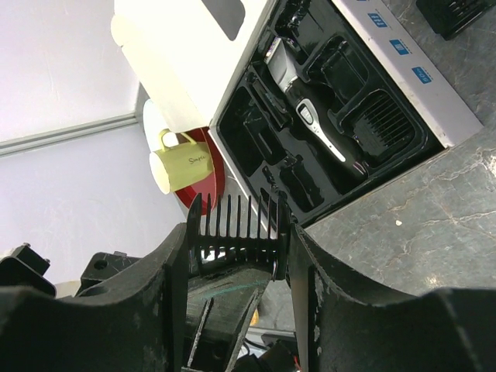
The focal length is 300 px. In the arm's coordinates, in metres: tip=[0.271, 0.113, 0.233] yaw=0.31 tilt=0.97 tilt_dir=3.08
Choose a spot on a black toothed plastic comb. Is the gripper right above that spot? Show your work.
Black toothed plastic comb: at (448, 17)
Where the gripper would land: (242, 229)
Gap right in the image: about -0.024 m (measured parallel to the ground, though from here the point appears right of the landing spot)
Gap up in the image: about 0.083 m
Image right, in the arm's axes = (cos(yaw), sin(yaw)) = (cos(0.31), sin(0.31)) = (0.952, 0.305)
Image up, in the arm's axes = (-sin(yaw), cos(yaw)) = (-0.305, 0.952)
Move = gap right * image right + gap up * image up = -0.024 * (0.952, 0.305) + 0.083 * (-0.305, 0.952) = (-0.048, 0.072) m
Goal = tip + move = (0.271, 0.113) + (-0.048, 0.072) = (0.223, 0.185) m
Distance to move = sqrt((-0.048)^2 + 0.072^2) = 0.087 m
Lined up (within 0.02 m)? 0.087 >= 0.02, so no
